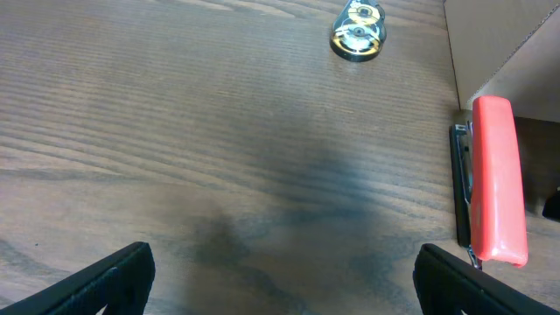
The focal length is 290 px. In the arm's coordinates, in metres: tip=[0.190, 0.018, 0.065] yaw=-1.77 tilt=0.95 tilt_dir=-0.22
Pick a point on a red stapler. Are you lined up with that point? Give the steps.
Red stapler: pixel (485, 151)
Where the gripper would land if it went straight down: (276, 279)
Gap right in the picture: about 0.120 m
Gap up in the picture: about 0.066 m
Picture right, in the arm's axes = (cos(yaw), sin(yaw)) = (cos(-1.77), sin(-1.77)) = (-0.198, -0.980)
Picture up, in the arm's axes = (-sin(yaw), cos(yaw)) = (0.980, -0.198)
Move = gap right * picture right + gap up * picture up = 0.120 * (-0.198, -0.980) + 0.066 * (0.980, -0.198) = (0.041, -0.131) m
Target = tip + move = (0.190, 0.018) + (0.041, -0.131) = (0.231, -0.113) m
Length of the move = sqrt(0.041^2 + (-0.131)^2) = 0.137 m
Lined up (within 0.02 m)? 0.137 >= 0.02, so no
